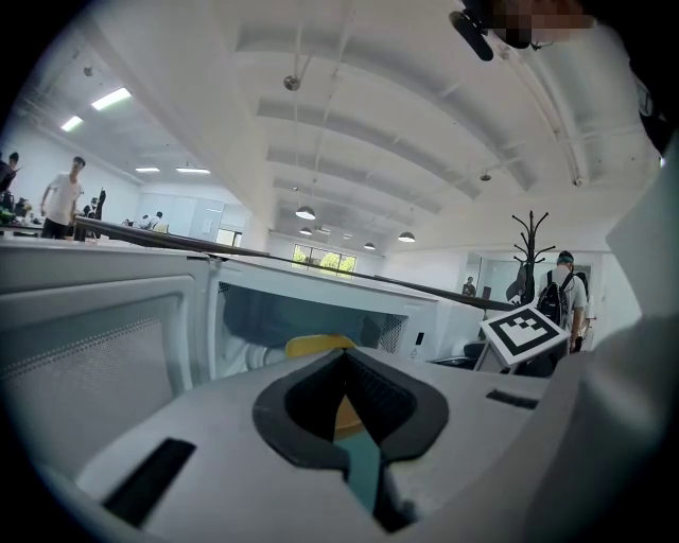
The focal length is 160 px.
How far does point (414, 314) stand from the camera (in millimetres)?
233

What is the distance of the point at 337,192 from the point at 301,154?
1826 millimetres

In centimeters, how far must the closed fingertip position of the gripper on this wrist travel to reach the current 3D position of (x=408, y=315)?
15.5

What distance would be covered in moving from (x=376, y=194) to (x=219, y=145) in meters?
4.343

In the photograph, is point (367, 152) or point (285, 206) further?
point (285, 206)

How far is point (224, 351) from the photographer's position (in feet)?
0.732

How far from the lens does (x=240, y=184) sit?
10.028ft

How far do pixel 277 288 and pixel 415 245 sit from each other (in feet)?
21.070

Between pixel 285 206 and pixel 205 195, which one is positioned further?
pixel 285 206

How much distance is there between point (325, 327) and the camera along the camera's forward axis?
0.451 metres

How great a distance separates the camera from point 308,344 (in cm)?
25.3

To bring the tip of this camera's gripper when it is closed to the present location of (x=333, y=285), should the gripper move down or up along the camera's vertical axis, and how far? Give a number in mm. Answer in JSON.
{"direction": "up", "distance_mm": 32}

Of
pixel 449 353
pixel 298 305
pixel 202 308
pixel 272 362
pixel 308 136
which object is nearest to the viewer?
pixel 202 308

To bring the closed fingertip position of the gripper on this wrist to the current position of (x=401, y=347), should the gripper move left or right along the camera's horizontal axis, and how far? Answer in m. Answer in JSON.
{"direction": "right", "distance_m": 0.087}

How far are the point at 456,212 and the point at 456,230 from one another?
607 mm

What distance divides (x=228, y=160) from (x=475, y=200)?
241.44 inches

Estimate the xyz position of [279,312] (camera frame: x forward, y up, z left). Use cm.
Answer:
(43.9, -12.6, 18.3)

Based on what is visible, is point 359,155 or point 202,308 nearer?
point 202,308

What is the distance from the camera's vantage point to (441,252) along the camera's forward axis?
5.077m

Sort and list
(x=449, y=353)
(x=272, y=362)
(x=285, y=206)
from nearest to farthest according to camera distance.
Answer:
(x=449, y=353), (x=272, y=362), (x=285, y=206)

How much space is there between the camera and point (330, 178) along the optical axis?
443.8 centimetres

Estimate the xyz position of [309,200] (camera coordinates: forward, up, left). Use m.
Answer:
(5.806, 2.632, 1.272)

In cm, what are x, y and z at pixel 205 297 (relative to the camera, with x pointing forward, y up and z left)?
(16.7, -3.7, 17.6)

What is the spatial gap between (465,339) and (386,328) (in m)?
0.141

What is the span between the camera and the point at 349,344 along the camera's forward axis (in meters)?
0.265

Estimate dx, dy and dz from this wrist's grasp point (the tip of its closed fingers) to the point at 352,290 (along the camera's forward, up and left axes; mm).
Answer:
(102, 25, -6)

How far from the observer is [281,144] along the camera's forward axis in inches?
131.92
